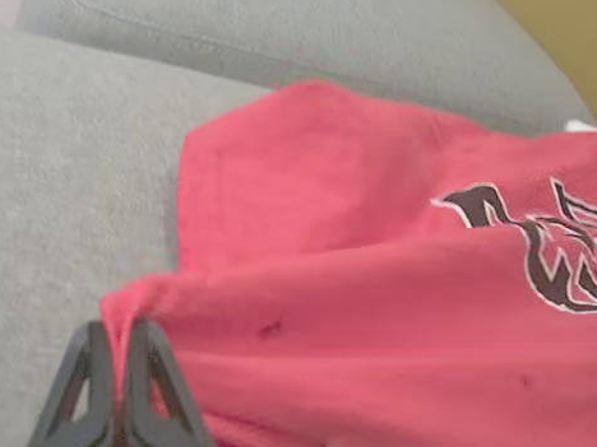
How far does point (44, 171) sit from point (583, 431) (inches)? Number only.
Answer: 7.8
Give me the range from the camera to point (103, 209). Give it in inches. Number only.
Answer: 9.0
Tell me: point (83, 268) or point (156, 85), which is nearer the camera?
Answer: point (83, 268)
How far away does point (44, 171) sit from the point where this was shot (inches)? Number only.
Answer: 9.3
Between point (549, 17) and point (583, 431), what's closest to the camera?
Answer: point (583, 431)
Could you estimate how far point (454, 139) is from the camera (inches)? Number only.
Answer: 14.8
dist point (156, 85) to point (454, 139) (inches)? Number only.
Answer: 6.4
